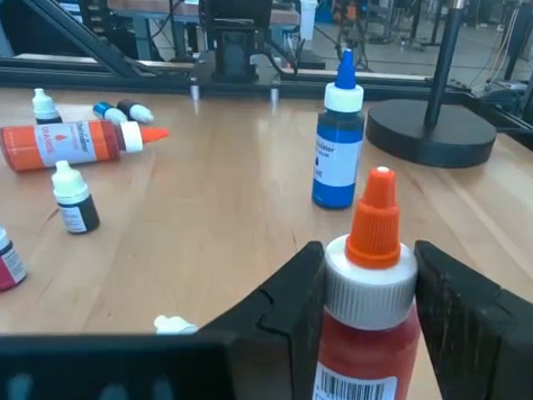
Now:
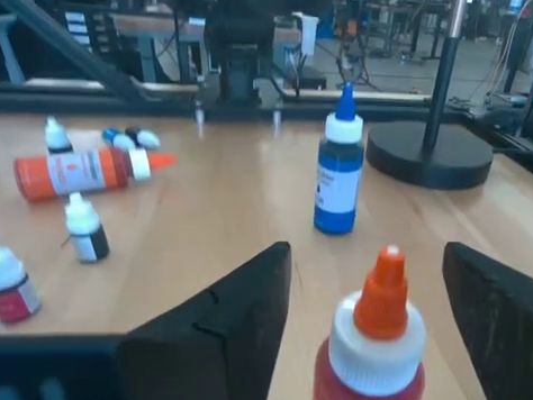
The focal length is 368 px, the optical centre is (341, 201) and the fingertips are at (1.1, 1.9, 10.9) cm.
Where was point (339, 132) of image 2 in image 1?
[338, 100]
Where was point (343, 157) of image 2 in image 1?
[343, 128]
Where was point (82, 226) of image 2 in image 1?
[70, 196]
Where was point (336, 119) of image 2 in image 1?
[336, 88]
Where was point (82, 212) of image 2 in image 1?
[70, 182]
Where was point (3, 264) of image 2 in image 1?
out of view
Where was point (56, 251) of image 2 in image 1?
[43, 220]
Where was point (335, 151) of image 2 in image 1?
[335, 120]
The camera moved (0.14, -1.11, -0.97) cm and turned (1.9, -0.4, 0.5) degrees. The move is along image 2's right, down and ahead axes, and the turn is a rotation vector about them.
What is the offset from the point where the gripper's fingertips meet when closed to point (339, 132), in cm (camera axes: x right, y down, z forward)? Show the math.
In image 1: (338, 100)
Lens distortion: small
Without the rotation = (338, 100) rotated by (-1.9, 0.4, -0.5) degrees = (340, 113)
Disparity in y = 113 - 132 = -19 px
Pixels from centre = 113 - 201 = -88 px
Depth = (focal length · move down - pixels from centre · move ahead) / disparity = (368 · (-1.11) - (-88) · (-0.97)) / (-19) = (-408.48 - 85.36) / (-19) = -493.84 / (-19) = 26.0 cm
Right of the camera = (x - centre x) · depth / focal length = (339 - 341) · 26.0 / 368 = -0.1 cm
Down from the camera = (y - centre y) · depth / focal length = (132 - 201) · 26.0 / 368 = -4.9 cm
Offset = (right, down, depth) - fingertips = (-0.1, -4.9, 26.0) - (1.1, 1.9, 10.9) = (-1.2, -6.8, 15.1) cm
Between the fingers? no
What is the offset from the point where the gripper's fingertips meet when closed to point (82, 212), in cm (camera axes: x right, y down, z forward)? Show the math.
In image 1: (70, 182)
Lens distortion: small, but there's too little parallax to triangulate reliably
Depth ≈ 23.5 cm
Right of the camera ≈ -16.8 cm
Down from the camera ≈ 0.7 cm
Offset = (right, down, depth) - fingertips = (-16.8, 0.7, 23.5) - (1.1, 1.9, 10.9) = (-17.9, -1.2, 12.6) cm
Between the fingers? no
